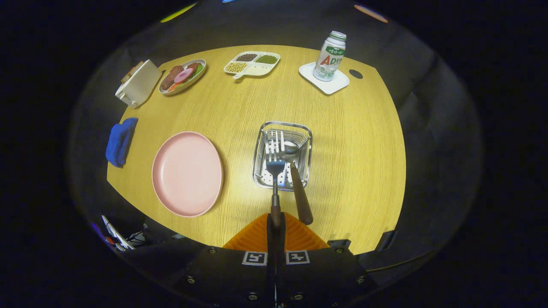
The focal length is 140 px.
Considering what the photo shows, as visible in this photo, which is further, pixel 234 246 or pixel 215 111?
pixel 215 111

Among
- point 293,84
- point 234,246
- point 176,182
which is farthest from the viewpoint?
point 293,84

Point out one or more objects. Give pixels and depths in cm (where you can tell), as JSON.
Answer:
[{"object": "white toaster", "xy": [138, 83]}, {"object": "wire cutlery holder", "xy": [262, 147]}, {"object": "spoon", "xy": [295, 179]}, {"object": "drink bottle", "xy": [329, 55]}, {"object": "white coaster", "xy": [326, 85], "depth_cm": 34.4}, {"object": "blue cloth", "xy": [120, 141]}]

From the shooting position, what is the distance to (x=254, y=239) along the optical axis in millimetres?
90

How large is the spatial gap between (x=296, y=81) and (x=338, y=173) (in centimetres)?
31.2

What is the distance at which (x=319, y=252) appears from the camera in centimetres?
6.5

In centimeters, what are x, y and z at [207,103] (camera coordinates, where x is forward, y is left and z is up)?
(32.7, 19.2, 18.0)

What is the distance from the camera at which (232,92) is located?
0.34 metres

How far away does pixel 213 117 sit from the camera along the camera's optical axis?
1.037 feet

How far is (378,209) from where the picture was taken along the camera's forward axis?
26.6 centimetres

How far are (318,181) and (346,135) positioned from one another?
5.94 inches

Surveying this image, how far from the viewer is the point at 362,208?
0.27 metres

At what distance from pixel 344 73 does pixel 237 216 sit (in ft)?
1.94

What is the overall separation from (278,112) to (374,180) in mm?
306

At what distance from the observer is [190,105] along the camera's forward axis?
1.066ft

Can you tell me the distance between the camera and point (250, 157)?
11.62 inches

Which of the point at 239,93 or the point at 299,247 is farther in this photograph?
the point at 239,93

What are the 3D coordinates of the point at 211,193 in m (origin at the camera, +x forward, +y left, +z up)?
(0.263, 0.137, -0.082)
